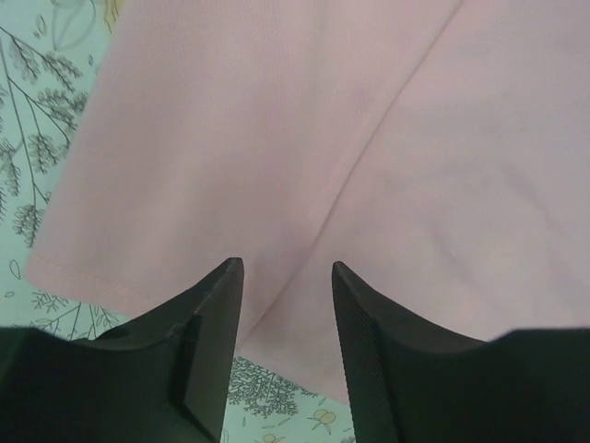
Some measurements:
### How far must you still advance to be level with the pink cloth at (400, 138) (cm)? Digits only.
5.5

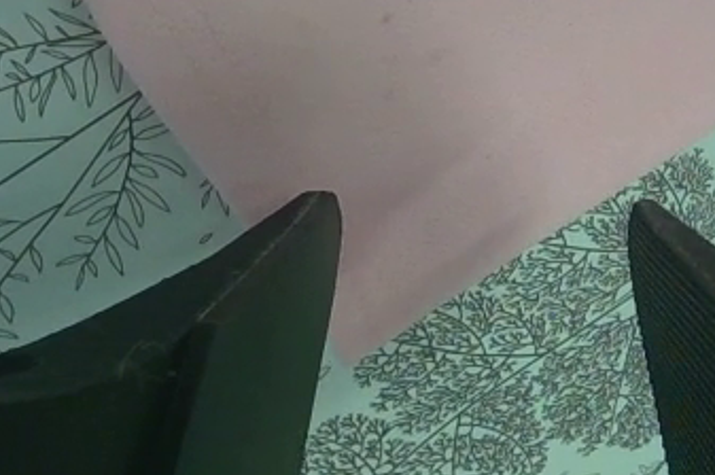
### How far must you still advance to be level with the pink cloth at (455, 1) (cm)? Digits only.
4.3

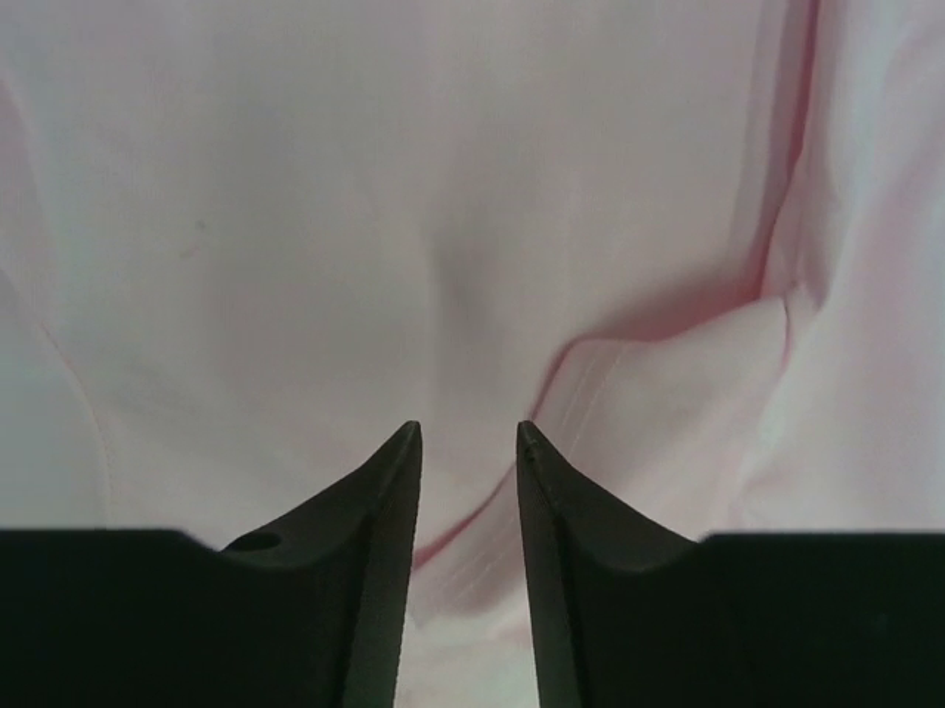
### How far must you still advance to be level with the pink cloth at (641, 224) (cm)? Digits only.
6.8

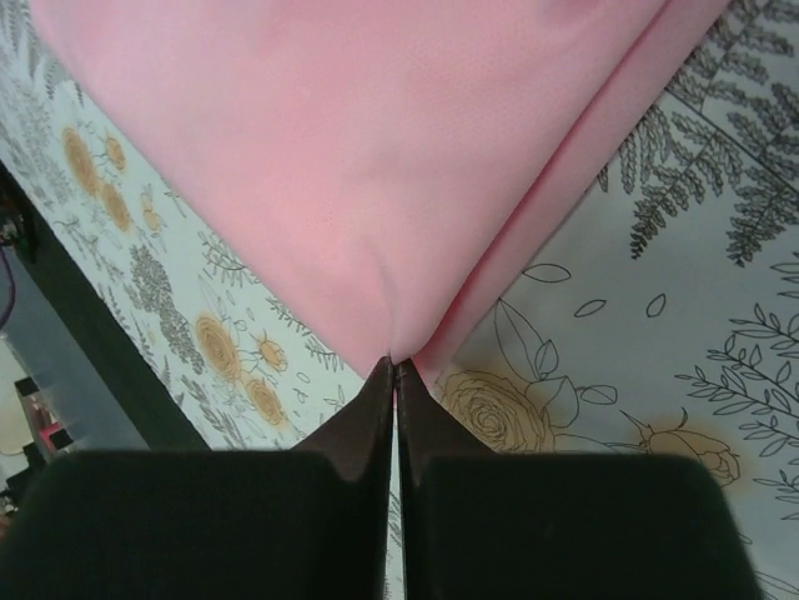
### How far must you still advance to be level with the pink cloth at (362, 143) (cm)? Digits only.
3.6

